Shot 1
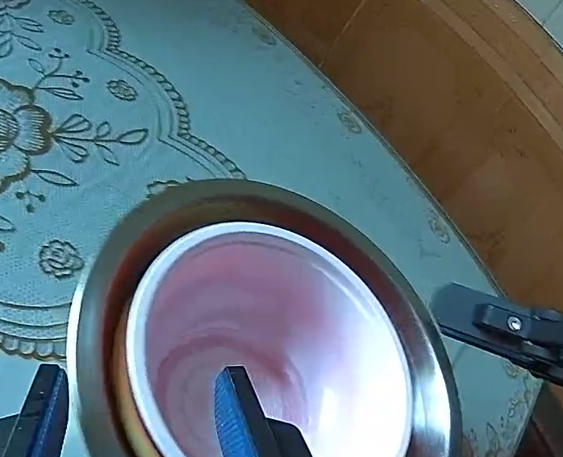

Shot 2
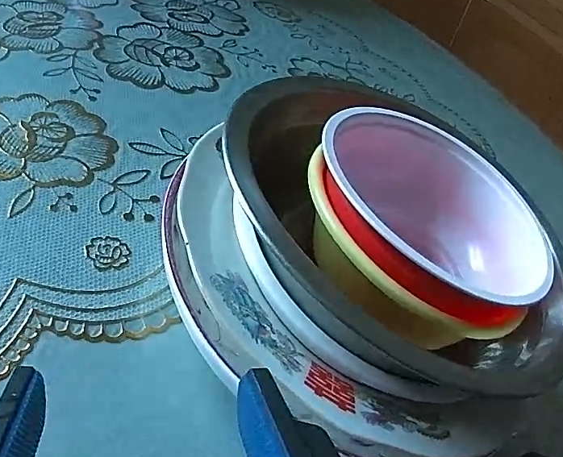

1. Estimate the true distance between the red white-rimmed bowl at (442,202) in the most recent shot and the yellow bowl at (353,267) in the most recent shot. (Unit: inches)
Approximately 3.8 inches.
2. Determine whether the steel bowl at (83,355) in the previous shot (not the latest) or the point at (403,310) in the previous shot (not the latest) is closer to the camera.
The steel bowl at (83,355) in the previous shot (not the latest).
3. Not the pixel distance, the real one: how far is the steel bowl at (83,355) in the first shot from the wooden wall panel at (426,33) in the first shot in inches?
Approximately 43.4 inches.
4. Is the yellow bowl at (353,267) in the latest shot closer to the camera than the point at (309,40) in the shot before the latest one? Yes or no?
Yes.
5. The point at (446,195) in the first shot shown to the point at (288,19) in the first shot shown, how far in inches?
Approximately 23.5 inches.
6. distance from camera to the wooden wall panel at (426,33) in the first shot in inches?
Approximately 41.1 inches.
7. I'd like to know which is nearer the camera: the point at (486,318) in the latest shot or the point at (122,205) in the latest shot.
The point at (486,318) in the latest shot.
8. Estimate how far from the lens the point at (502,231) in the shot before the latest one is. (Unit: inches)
Approximately 41.9 inches.
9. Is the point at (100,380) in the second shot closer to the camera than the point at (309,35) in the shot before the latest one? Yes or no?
Yes.
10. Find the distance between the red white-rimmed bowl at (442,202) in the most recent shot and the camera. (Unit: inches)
Approximately 9.7 inches.
